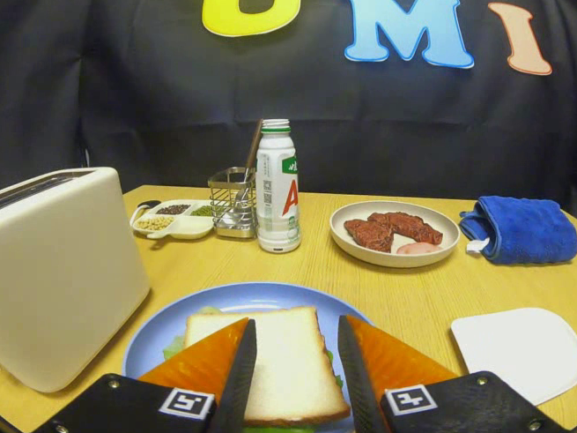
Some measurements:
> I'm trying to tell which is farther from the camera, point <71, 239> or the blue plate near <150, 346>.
the blue plate near <150, 346>
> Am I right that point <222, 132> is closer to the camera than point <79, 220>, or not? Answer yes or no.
no
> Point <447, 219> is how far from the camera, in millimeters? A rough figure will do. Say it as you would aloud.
four hundred thirty-one millimetres
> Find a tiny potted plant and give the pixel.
not in the image
